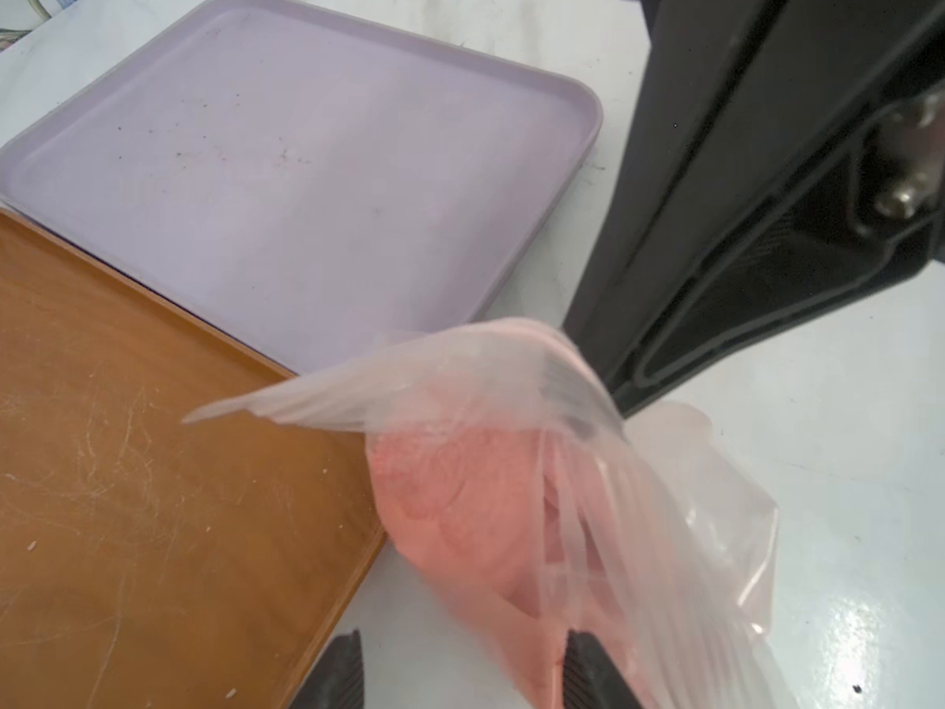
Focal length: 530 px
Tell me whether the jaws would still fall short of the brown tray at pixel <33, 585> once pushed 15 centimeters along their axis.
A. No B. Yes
A
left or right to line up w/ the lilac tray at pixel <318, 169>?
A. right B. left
B
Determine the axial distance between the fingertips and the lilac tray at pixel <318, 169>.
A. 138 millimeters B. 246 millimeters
B
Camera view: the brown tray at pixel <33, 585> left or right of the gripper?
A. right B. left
B
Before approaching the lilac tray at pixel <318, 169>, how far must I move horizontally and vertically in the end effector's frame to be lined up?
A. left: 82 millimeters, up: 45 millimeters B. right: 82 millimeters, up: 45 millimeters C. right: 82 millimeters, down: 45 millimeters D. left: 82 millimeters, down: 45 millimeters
A
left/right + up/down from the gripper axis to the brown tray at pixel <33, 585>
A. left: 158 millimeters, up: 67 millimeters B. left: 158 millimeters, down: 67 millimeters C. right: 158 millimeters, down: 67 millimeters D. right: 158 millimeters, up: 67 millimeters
B
